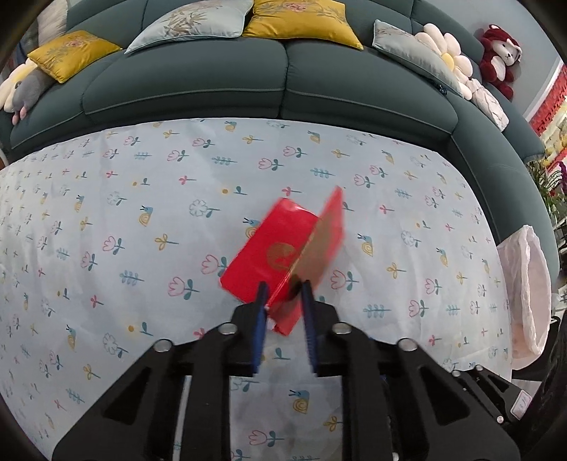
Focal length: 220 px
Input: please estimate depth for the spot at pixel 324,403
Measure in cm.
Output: 11.5 centimeters
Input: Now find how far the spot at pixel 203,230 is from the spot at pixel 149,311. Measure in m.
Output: 0.076 meters
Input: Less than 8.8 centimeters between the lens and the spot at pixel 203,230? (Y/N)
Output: N
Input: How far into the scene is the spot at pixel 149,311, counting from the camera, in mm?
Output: 127 millimeters
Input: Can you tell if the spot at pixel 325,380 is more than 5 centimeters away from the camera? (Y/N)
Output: Y
